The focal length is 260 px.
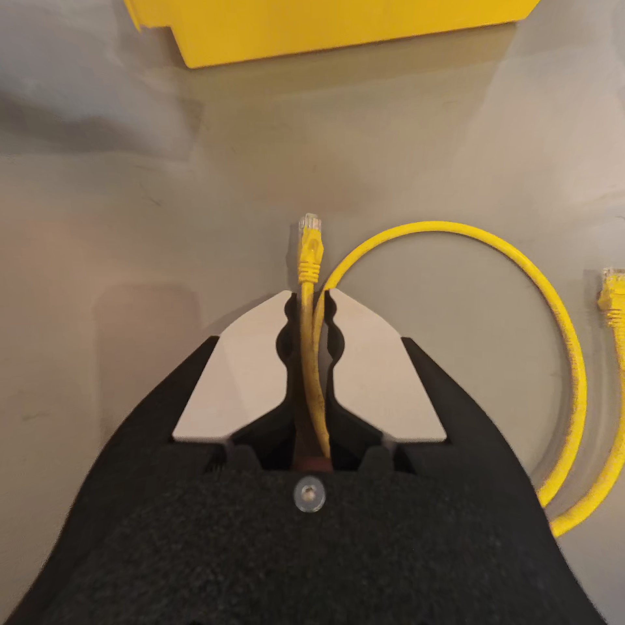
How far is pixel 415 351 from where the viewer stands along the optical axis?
0.291ft

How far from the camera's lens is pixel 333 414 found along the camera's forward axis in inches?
2.80

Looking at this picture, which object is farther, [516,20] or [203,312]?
[516,20]

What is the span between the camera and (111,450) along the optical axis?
60mm

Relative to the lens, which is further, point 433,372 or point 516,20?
point 516,20

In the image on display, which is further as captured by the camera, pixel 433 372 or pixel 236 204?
pixel 236 204

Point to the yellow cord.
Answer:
(554, 304)

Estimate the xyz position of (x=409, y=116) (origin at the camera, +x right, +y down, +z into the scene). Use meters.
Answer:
(0.068, -0.138, 0.184)

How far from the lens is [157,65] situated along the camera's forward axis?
0.17 m

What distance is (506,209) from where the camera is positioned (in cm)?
17.9

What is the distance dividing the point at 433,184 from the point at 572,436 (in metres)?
0.17

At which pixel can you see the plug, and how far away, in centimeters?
[309, 243], 14.1 centimeters

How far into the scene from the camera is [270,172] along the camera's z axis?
165 millimetres

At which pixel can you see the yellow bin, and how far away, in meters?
(304,30), 0.166 meters

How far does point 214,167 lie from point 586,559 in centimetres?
30.6

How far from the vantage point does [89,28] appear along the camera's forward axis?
16.8 cm

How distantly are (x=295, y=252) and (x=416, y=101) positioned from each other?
146 mm

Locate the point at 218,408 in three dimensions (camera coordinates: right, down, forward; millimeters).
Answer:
(-25, 25, 69)

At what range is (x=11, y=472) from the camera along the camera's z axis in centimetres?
12.1

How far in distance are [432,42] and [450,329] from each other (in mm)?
219
